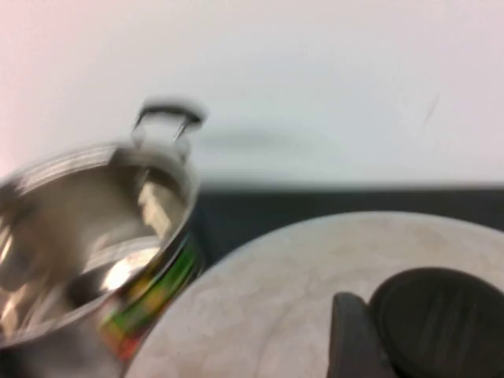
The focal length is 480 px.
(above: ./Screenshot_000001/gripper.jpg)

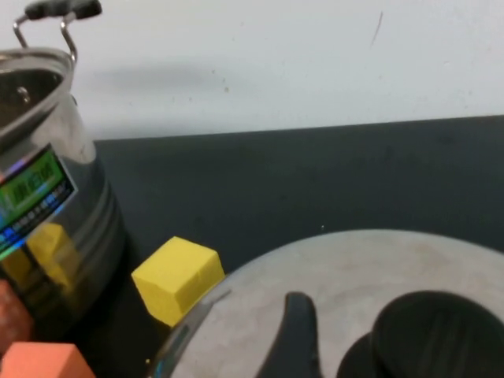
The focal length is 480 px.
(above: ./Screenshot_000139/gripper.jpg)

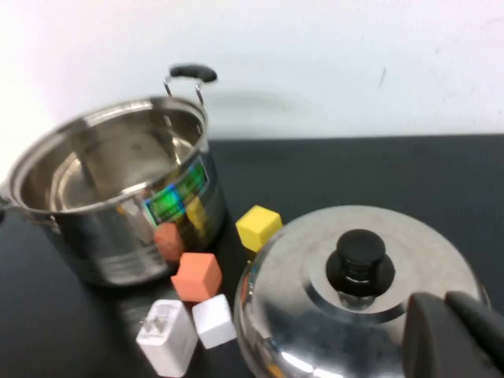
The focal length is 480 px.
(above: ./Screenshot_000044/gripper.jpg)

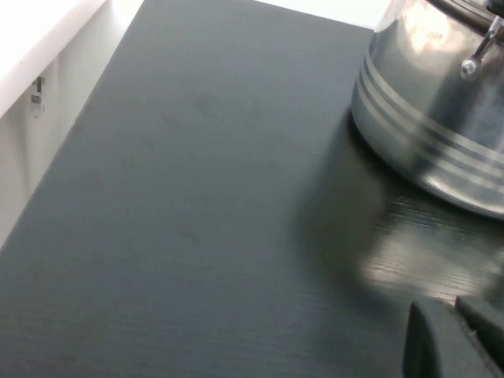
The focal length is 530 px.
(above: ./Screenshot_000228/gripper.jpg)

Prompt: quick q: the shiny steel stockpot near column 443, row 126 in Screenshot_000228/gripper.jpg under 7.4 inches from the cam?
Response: no

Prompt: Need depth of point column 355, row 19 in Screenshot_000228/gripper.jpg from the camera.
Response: Around 24.7 inches.

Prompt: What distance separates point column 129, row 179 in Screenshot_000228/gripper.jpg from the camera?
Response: Estimated at 12.7 inches.

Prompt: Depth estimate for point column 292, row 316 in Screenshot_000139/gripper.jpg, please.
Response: About 3.9 inches.

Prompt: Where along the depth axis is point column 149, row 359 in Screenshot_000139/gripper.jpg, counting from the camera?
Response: It's roughly 10.2 inches from the lens.

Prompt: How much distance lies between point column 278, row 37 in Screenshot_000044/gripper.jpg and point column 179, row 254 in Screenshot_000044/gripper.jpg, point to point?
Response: Best guess: 12.6 inches.

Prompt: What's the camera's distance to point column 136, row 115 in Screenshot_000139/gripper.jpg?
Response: Its depth is about 19.8 inches.

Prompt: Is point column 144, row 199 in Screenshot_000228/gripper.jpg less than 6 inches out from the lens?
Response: no

